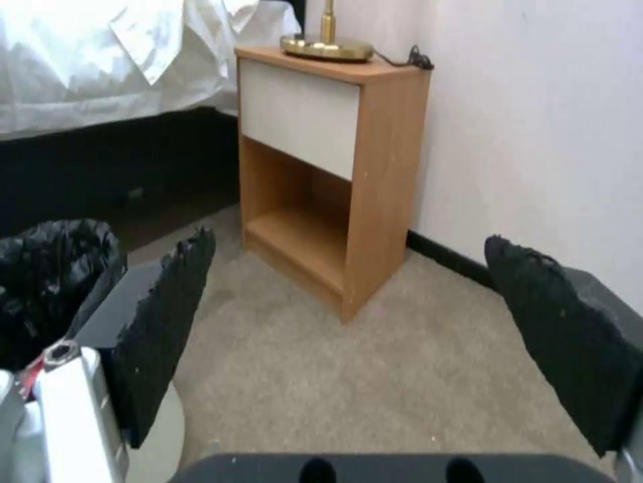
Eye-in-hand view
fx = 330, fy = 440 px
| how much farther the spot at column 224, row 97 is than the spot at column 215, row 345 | 13 cm |
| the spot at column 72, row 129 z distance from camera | 67 cm |
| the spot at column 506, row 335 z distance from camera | 81 cm |
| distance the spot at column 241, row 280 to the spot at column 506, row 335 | 70 cm |
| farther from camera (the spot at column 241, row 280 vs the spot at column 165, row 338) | The spot at column 241, row 280 |
